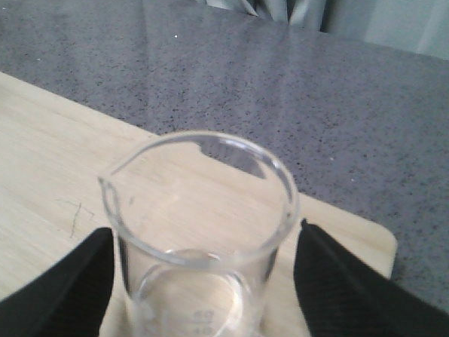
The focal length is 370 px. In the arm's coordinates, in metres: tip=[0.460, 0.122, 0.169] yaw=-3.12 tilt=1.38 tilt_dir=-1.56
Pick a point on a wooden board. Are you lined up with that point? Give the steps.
Wooden board: at (39, 147)
Where the gripper would land if it went straight down: (209, 298)
Error right in the image ≈ -0.091 m
Error up in the image ≈ 0.091 m
Image right, in the arm's axes = (cos(yaw), sin(yaw)) = (cos(-3.12), sin(-3.12)) = (-1.000, -0.022)
Image up, in the arm's axes = (-sin(yaw), cos(yaw)) = (0.022, -1.000)
Move = error right · image right + error up · image up = -0.091 · (-1.000, -0.022) + 0.091 · (0.022, -1.000) = (0.093, -0.089) m
Goal = tip + move = (0.460, 0.122) + (0.093, -0.089) = (0.553, 0.033) m
Distance to move = √(0.093² + (-0.089)²) = 0.129 m
Lined up (within 0.02 m)? 0.129 ≥ 0.02, so no
